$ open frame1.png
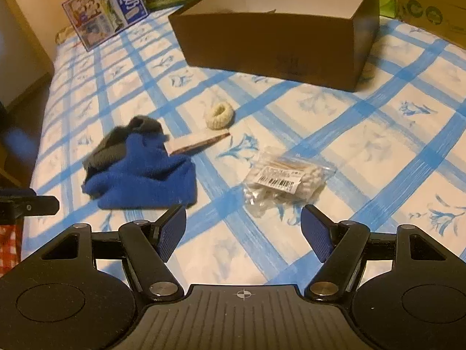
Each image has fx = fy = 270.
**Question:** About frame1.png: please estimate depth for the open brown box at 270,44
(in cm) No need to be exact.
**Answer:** 39

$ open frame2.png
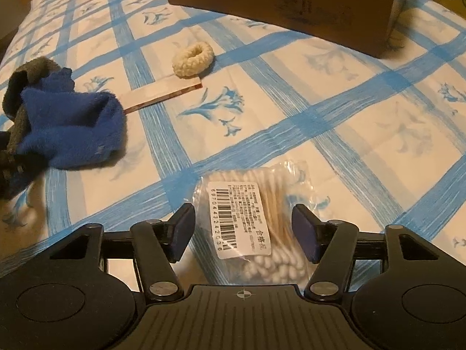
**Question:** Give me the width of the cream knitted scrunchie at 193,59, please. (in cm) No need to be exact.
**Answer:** 5

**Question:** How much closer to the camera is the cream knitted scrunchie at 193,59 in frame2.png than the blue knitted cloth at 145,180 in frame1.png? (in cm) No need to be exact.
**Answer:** 7

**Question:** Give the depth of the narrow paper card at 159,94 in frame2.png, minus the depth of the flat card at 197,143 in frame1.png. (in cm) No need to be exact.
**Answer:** -11

